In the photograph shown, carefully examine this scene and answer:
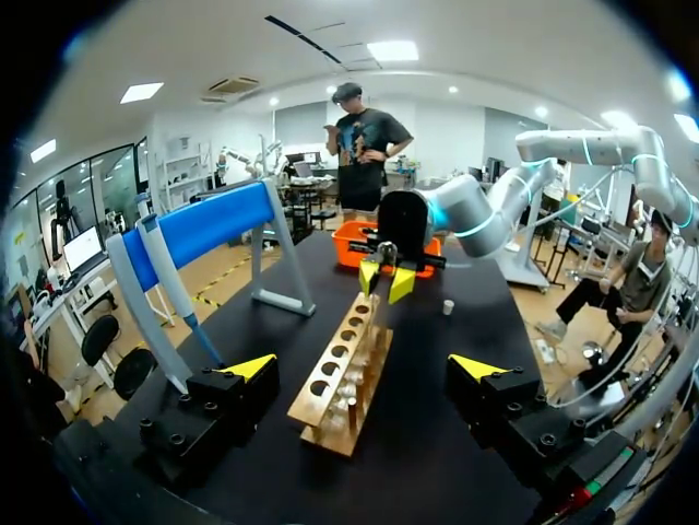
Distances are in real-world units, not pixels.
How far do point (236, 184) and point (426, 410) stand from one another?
3.881 meters

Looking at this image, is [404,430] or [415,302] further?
[415,302]

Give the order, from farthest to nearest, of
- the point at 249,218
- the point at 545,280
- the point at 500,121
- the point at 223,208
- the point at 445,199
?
the point at 500,121 → the point at 545,280 → the point at 445,199 → the point at 249,218 → the point at 223,208

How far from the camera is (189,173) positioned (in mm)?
3349

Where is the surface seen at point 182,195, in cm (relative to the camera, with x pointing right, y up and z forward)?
(-341.9, 151.2, 330.1)

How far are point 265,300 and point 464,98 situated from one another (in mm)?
5267

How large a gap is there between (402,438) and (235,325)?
0.380m

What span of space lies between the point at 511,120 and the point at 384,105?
2.975m

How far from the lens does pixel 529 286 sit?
6.474 ft

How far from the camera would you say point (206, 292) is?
1.830 metres

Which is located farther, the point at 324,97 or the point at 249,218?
the point at 324,97

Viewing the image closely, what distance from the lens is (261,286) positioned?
510 millimetres

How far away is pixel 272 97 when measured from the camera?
11.766 feet

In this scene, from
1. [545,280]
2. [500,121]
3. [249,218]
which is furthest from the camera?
[500,121]

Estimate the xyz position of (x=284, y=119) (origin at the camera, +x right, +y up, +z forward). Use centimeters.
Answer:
(-202.9, 409.6, 493.9)

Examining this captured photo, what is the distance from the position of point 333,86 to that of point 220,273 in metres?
3.946

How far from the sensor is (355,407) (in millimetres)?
229

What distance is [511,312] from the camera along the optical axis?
1.543ft

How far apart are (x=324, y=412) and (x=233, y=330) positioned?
0.304 metres

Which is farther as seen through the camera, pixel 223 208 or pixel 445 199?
pixel 445 199

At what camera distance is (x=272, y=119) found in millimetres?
4988

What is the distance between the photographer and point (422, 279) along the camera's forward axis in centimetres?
60.1

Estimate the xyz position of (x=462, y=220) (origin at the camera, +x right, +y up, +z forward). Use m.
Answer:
(0.191, 0.100, 0.399)
